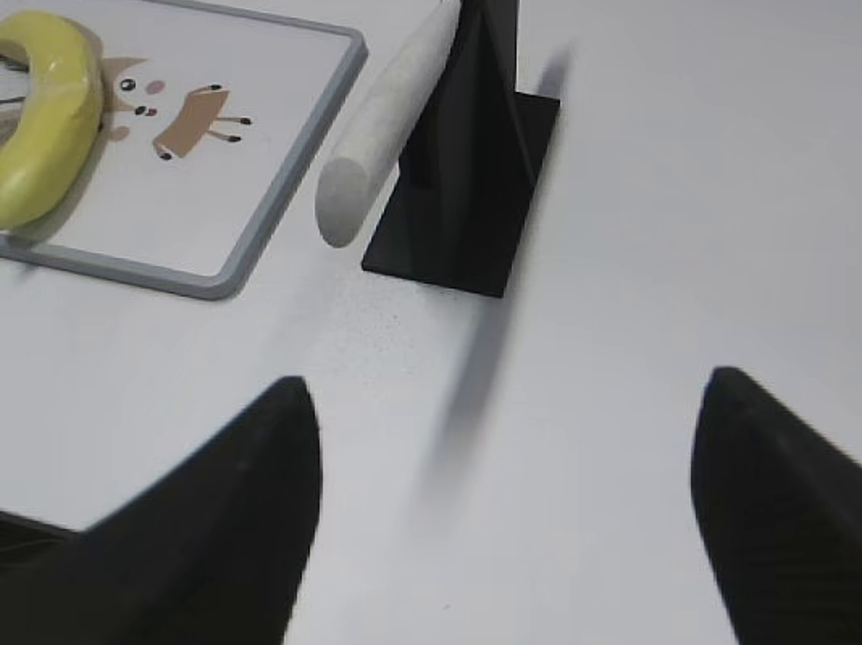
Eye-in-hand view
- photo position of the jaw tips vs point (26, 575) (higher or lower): higher
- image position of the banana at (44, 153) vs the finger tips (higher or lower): higher
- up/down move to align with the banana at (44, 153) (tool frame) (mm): down: 43
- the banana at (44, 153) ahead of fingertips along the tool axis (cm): 30.8
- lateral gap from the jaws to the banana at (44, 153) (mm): left: 236
